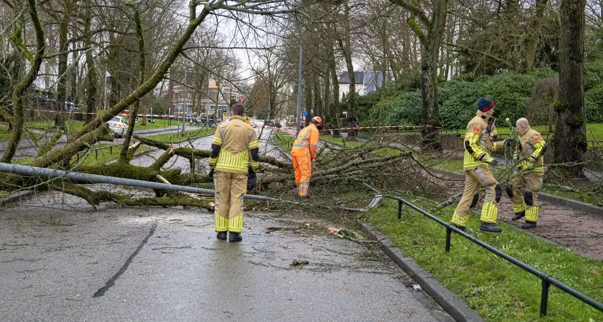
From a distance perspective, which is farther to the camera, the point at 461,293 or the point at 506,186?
the point at 506,186

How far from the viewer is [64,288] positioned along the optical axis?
502cm

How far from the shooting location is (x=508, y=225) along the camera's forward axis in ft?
28.3

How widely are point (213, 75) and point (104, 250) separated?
258 inches

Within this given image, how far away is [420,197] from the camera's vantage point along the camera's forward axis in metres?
10.0

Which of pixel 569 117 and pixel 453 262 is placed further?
pixel 569 117

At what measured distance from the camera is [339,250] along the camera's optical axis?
707cm

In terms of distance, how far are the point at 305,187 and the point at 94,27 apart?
14916 millimetres

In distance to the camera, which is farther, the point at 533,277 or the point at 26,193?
the point at 26,193

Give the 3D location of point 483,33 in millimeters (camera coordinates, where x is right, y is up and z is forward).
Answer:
(9591, 6712, 29406)

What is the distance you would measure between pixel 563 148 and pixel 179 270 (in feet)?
34.2

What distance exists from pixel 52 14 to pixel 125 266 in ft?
32.1

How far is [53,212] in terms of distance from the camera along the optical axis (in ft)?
29.0

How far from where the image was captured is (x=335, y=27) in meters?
16.8

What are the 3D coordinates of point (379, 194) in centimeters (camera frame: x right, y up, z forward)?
(135, -58, 967)

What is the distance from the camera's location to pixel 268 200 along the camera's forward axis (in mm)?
9758

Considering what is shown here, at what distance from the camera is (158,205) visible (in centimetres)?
986

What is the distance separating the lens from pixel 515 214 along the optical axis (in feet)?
30.5

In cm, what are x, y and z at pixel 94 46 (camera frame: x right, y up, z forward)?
(-383, 211, 1031)

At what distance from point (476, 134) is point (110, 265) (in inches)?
194

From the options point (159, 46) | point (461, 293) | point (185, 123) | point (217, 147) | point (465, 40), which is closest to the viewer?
point (461, 293)

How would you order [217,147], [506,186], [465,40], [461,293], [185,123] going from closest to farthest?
[461,293], [217,147], [506,186], [465,40], [185,123]

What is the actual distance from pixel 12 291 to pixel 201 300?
5.43ft
